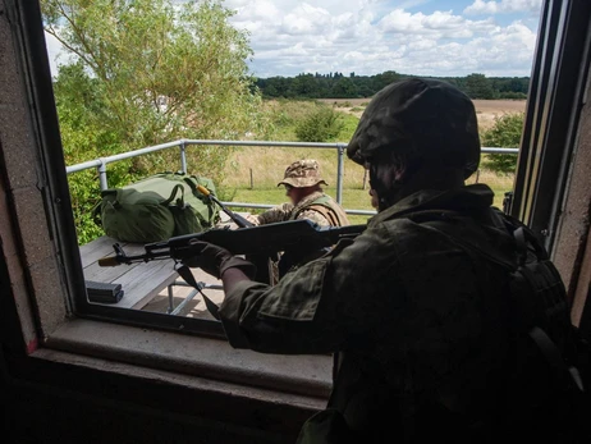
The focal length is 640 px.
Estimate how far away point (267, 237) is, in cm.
170.8
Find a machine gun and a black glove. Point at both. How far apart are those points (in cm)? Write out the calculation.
Machine gun: at (244, 241), depth ≈ 168.3 cm
Black glove: at (216, 260), depth ≈ 158.1 cm
Gap in the image plane ≈ 7.6 cm
Depth gap = 168.3 - 158.1 = 10.2 cm
Distance = √(gap in the image plane² + depth gap²) = √(7.6² + 10.2²) = 12.7 cm
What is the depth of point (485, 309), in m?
1.158
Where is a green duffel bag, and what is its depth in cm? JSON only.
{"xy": [156, 209], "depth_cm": 308.3}
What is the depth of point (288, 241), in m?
1.715
